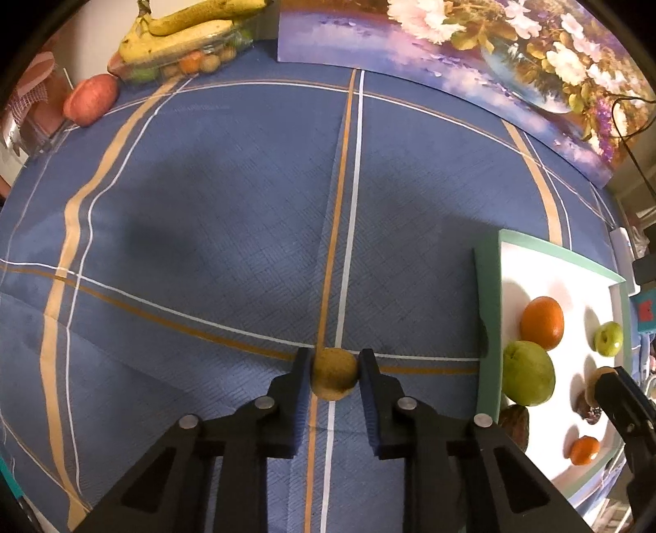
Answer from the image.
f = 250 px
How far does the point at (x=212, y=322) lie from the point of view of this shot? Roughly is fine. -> 13 centimeters
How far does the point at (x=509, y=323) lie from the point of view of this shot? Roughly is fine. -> 14 centimeters
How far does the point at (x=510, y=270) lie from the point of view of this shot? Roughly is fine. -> 15 centimeters
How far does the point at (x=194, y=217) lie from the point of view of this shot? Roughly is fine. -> 14 centimeters
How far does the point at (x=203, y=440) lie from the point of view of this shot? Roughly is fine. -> 6 centimeters
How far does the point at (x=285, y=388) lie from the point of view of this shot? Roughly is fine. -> 9 centimeters
